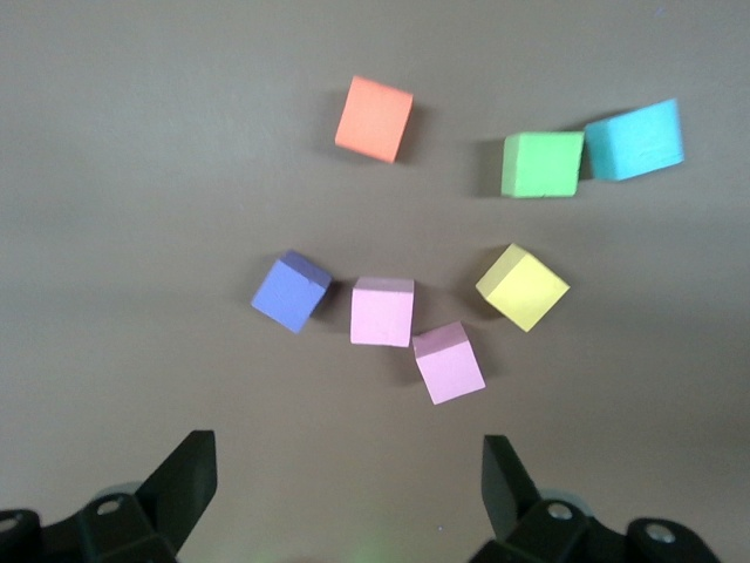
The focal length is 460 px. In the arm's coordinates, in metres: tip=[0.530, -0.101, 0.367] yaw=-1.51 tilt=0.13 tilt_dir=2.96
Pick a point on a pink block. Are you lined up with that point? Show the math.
Pink block: pixel (381, 299)
Where the gripper would land: (380, 270)
Error right in the picture ≈ 0.003 m
Error up in the picture ≈ -0.020 m
Picture right, in the arm's axes = (cos(yaw), sin(yaw)) = (cos(-1.51), sin(-1.51)) = (0.061, -0.998)
Picture up, in the arm's axes = (-sin(yaw), cos(yaw)) = (0.998, 0.061)
Move = error right · picture right + error up · picture up = 0.003 · (0.061, -0.998) + (-0.020) · (0.998, 0.061) = (-0.020, -0.004) m
New position = tip + move = (0.530, -0.101) + (-0.020, -0.004) = (0.510, -0.105) m
Length of the move = √((-0.020)² + (-0.004)²) = 0.02040 m
Lined up (within 0.02 m)? 0.02040 ≥ 0.02, so no
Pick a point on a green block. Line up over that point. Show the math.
Green block: pixel (540, 161)
Where the gripper would land: (380, 270)
Error right in the picture ≈ 0.158 m
Error up in the picture ≈ 0.117 m
Picture right, in the arm's axes = (cos(yaw), sin(yaw)) = (cos(-1.51), sin(-1.51)) = (0.061, -0.998)
Picture up, in the arm's axes = (-sin(yaw), cos(yaw)) = (0.998, 0.061)
Move = error right · picture right + error up · picture up = 0.158 · (0.061, -0.998) + 0.117 · (0.998, 0.061) = (0.126, -0.151) m
New position = tip + move = (0.530, -0.101) + (0.126, -0.151) = (0.656, -0.252) m
Length of the move = √(0.126² + (-0.151)²) = 0.197 m
Lined up before moving (within 0.02 m)? 0.197 ≥ 0.02, so no
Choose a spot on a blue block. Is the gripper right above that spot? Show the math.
Blue block: pixel (634, 143)
Where the gripper would land: (380, 270)
Error right in the picture ≈ 0.247 m
Error up in the picture ≈ 0.132 m
Picture right, in the arm's axes = (cos(yaw), sin(yaw)) = (cos(-1.51), sin(-1.51)) = (0.061, -0.998)
Picture up, in the arm's axes = (-sin(yaw), cos(yaw)) = (0.998, 0.061)
Move = error right · picture right + error up · picture up = 0.247 · (0.061, -0.998) + 0.132 · (0.998, 0.061) = (0.147, -0.238) m
New position = tip + move = (0.530, -0.101) + (0.147, -0.238) = (0.677, -0.339) m
Length of the move = √(0.147² + (-0.238)²) = 0.280 m
Lined up (within 0.02 m)? 0.280 ≥ 0.02, so no
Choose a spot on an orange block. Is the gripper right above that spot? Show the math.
Orange block: pixel (376, 110)
Where the gripper would land: (380, 270)
Error right in the picture ≈ 0.001 m
Error up in the picture ≈ 0.166 m
Picture right, in the arm's axes = (cos(yaw), sin(yaw)) = (cos(-1.51), sin(-1.51)) = (0.061, -0.998)
Picture up, in the arm's axes = (-sin(yaw), cos(yaw)) = (0.998, 0.061)
Move = error right · picture right + error up · picture up = 0.001 · (0.061, -0.998) + 0.166 · (0.998, 0.061) = (0.166, 0.009) m
New position = tip + move = (0.530, -0.101) + (0.166, 0.009) = (0.696, -0.092) m
Length of the move = √(0.166² + 0.009²) = 0.166 m
Lined up (within 0.02 m)? 0.166 ≥ 0.02, so no
